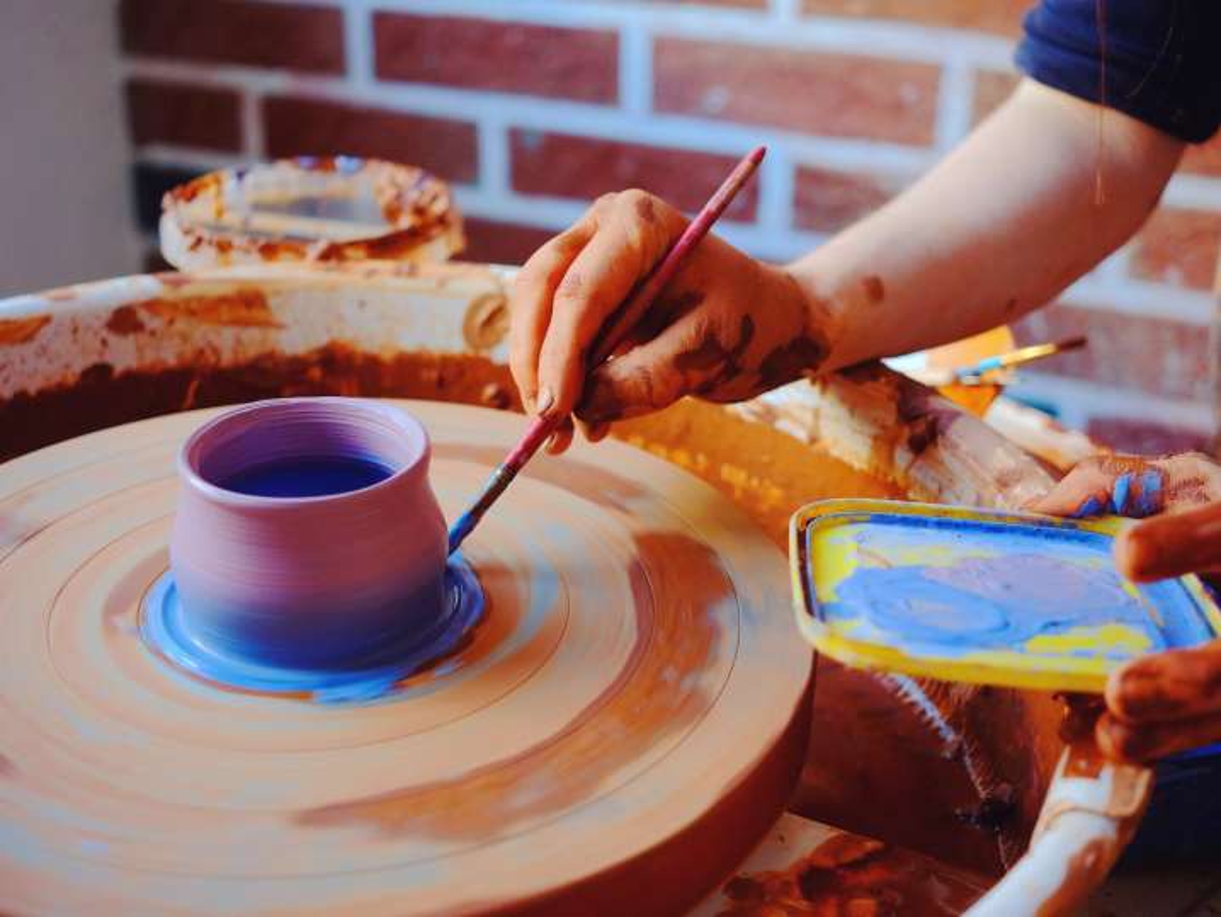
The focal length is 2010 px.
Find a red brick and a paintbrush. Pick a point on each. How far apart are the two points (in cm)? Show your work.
Red brick: pixel (796, 89), depth ≈ 140.5 cm
Paintbrush: pixel (609, 341), depth ≈ 77.0 cm
Offset across the image ≈ 25.0 cm
Depth offset = 140.5 − 77.0 = 63.5 cm
Distance = √(offset across the image² + depth offset²) = √(25.0² + 63.5²) = 68.2 cm
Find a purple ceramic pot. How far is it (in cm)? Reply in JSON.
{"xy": [306, 531], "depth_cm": 69.2}
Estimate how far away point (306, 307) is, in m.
0.955
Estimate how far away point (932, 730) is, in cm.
84.3
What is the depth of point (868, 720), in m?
0.849
